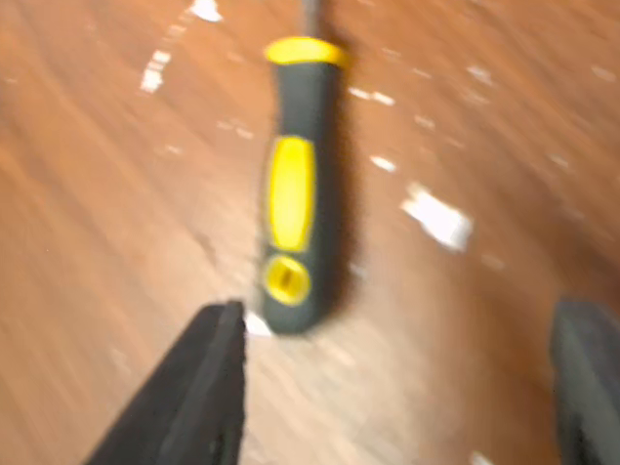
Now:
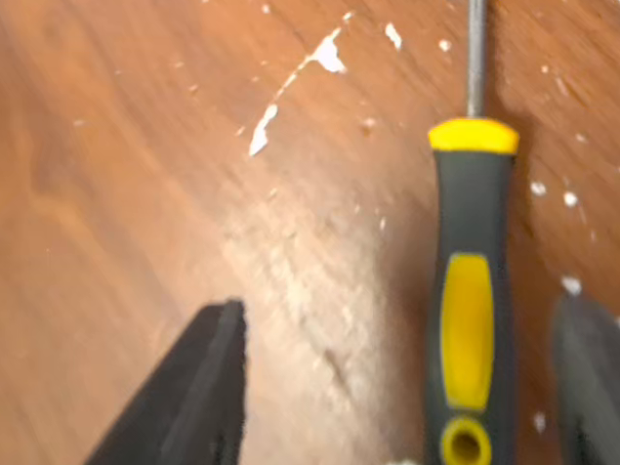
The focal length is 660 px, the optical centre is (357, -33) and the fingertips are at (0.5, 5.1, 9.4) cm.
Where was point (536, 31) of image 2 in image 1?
out of view
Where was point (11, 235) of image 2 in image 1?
out of view
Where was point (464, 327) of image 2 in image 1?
[287, 190]
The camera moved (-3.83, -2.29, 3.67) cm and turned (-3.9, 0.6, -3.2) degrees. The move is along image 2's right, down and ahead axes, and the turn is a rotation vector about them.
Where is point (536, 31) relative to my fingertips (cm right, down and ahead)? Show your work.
In image 1: out of view, so can't triangulate
Estimated depth ≈ 13.9 cm
Right of the camera = (x − centre x) × depth / focal length = (536 − 357) × 13.9 / 660 = 3.8 cm
Down from the camera = (y − centre y) × depth / focal length = (31 − (-33)) × 13.9 / 660 = 1.3 cm
Offset = (right, down, depth) − fingertips = (3.8, 1.3, 13.9) − (0.5, 5.1, 9.4) = (3.3, -3.8, 4.5) cm
Between the fingers? no
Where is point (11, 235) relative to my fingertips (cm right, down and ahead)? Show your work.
In image 1: out of view, so can't triangulate
Estimated depth ≈ 15.8 cm
Right of the camera ≈ -8.4 cm
Down from the camera ≈ 6.0 cm
Offset = (right, down, depth) − fingertips = (-8.4, 6.0, 15.8) − (0.5, 5.1, 9.4) = (-8.9, 0.9, 6.4) cm
Between the fingers? no
